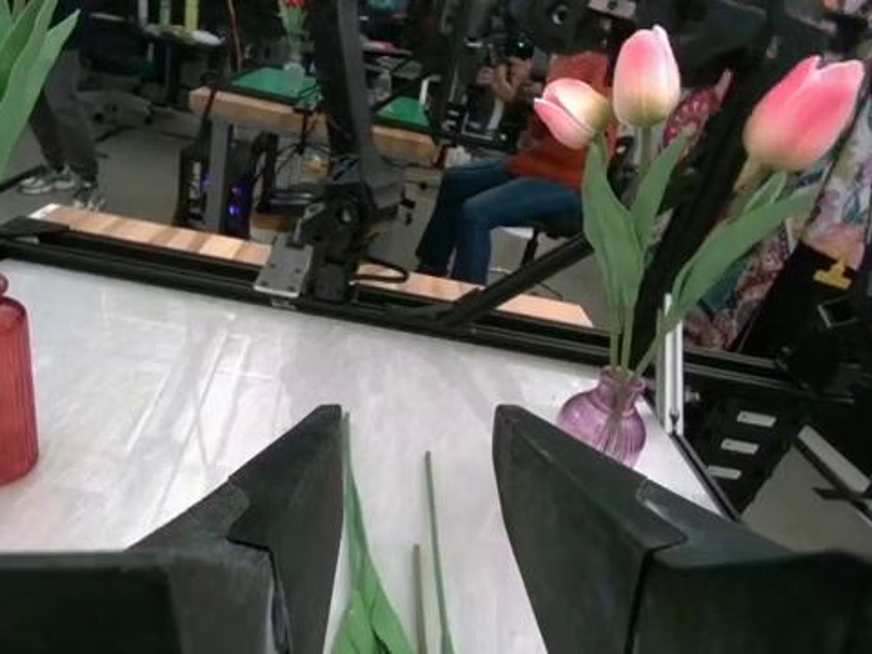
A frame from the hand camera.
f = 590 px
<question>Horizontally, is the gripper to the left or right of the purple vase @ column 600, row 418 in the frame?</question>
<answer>left</answer>
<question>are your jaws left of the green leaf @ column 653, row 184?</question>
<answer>yes</answer>
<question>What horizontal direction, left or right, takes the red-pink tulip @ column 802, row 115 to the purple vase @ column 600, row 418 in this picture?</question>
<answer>left</answer>
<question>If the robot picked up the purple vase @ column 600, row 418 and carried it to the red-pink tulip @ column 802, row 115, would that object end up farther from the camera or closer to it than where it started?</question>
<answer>closer</answer>
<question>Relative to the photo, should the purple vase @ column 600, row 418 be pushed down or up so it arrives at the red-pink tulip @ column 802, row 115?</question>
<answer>up</answer>
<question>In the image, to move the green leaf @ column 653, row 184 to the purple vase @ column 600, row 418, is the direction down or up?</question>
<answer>down</answer>
